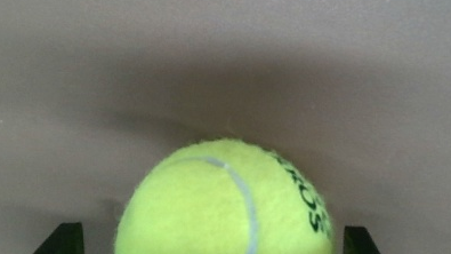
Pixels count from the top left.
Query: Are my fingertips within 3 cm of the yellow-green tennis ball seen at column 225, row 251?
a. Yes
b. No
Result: b
